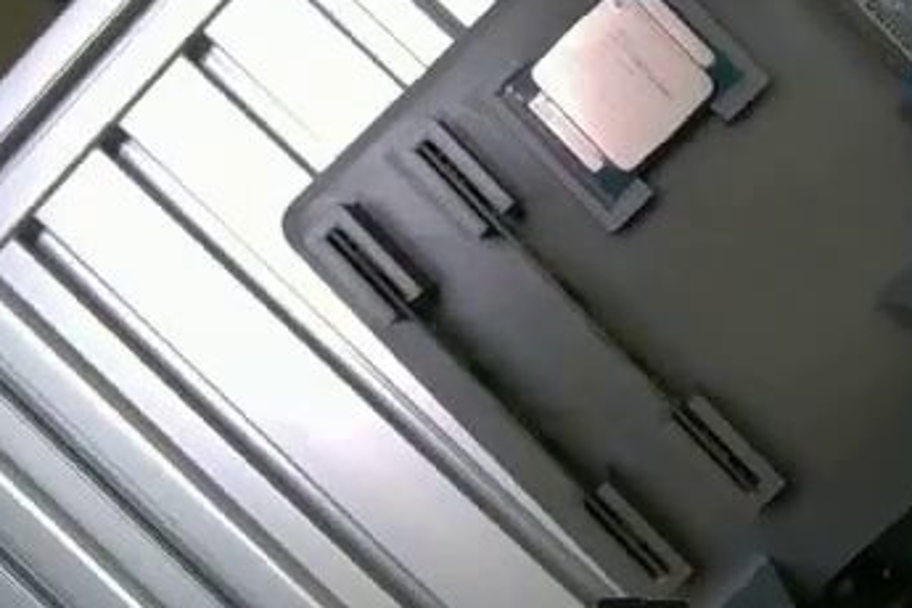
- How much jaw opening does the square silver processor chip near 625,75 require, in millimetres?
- 44 mm
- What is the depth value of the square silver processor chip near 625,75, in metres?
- 0.300 m
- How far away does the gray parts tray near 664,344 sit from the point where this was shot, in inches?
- 12.3 in
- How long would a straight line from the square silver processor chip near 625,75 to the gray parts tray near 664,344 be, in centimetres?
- 8.1 cm
